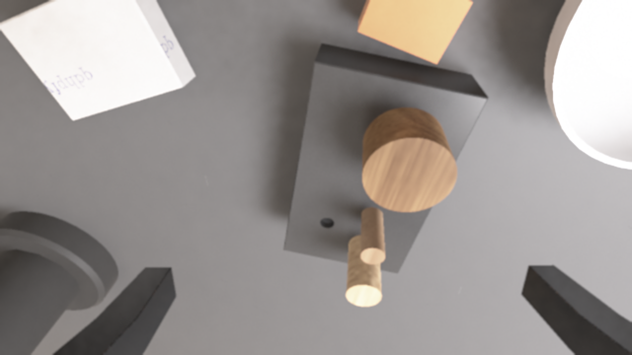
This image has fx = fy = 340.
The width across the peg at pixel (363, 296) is 1.6 centimetres.
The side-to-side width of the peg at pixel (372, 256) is 1.0 centimetres.
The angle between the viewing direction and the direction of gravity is 37°.
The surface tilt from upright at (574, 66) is 57°.
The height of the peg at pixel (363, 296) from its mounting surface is 3.0 centimetres.
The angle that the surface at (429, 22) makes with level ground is 0°.
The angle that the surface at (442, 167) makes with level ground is 0°.
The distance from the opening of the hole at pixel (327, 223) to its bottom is 0.4 centimetres.
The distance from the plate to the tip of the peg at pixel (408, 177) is 2.3 centimetres.
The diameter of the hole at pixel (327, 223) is 0.7 centimetres.
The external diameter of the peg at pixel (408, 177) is 3.2 centimetres.
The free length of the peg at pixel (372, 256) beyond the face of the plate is 2.6 centimetres.
